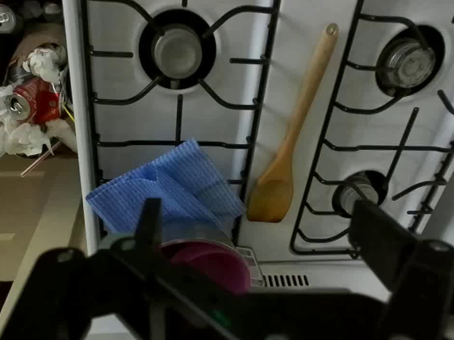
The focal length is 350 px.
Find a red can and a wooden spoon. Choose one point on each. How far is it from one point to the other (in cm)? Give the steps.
Red can: at (35, 98), depth ~ 66.6 cm
Wooden spoon: at (273, 189), depth ~ 54.5 cm
Gap across the image ~ 45.4 cm
Depth gap = 66.6 - 54.5 = 12.1 cm
Total distance = sqrt(gap across the image**2 + depth gap**2) = sqrt(45.4**2 + 12.1**2) = 47.0 cm
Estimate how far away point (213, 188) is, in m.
0.507
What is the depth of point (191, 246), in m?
0.439
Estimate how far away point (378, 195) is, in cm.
59.3
